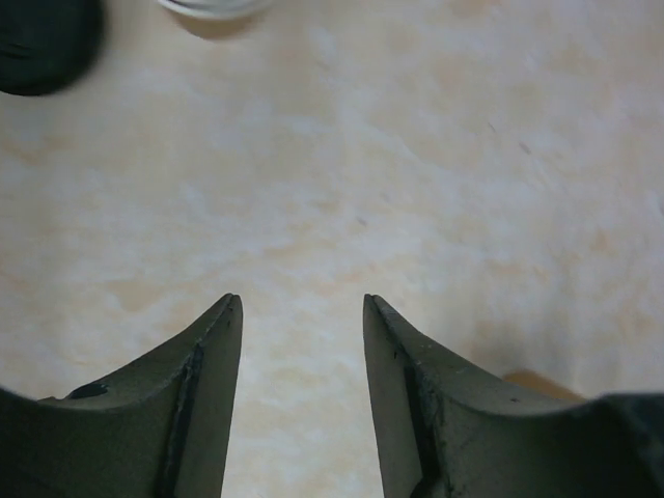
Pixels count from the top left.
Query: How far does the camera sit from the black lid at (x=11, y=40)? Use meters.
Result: 0.242 metres
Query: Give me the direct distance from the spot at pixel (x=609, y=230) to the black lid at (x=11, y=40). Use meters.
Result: 0.429 metres
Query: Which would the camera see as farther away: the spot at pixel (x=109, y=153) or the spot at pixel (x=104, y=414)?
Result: The spot at pixel (x=109, y=153)
